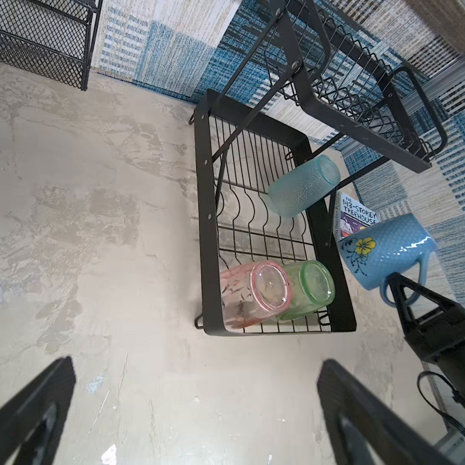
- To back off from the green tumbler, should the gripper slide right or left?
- Left
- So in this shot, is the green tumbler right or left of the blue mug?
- Left
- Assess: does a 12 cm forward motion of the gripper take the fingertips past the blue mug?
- No
